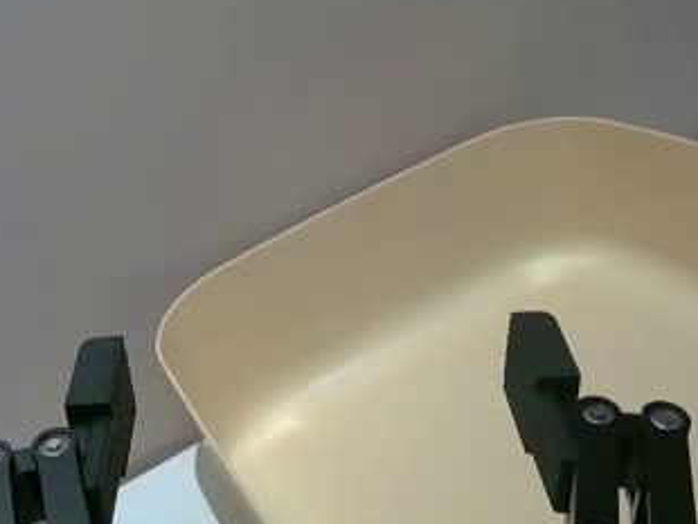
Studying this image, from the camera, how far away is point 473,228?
1.486ft

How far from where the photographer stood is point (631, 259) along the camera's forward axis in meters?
0.45

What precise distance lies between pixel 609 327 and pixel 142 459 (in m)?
0.23

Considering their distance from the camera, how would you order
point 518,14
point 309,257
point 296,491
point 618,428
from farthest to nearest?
point 518,14
point 309,257
point 296,491
point 618,428

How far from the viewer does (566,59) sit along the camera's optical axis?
0.49 m

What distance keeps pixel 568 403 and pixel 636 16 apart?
40.2cm

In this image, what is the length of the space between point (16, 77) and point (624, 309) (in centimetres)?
29.1

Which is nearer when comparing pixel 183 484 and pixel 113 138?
pixel 113 138

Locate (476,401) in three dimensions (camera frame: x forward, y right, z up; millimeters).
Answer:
(394, 54, -59)

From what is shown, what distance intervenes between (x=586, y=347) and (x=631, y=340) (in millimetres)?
20

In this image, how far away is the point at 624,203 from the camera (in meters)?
0.44

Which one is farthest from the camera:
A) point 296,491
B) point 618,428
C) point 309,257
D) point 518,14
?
point 518,14

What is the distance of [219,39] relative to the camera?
0.38 meters

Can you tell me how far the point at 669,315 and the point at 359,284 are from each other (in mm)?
142

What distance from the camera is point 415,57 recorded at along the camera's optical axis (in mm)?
439

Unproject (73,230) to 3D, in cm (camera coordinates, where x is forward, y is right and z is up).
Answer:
(37.3, -11.9, 1.4)

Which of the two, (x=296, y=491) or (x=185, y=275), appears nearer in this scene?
(x=296, y=491)

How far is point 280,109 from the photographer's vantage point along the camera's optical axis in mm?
408

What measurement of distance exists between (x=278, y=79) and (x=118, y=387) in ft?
0.84

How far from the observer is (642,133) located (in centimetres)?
41.9

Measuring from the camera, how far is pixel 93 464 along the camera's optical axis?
0.521 ft

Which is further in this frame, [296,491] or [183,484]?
[183,484]

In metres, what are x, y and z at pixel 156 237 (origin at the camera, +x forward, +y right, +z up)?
(0.396, -0.087, 0.011)
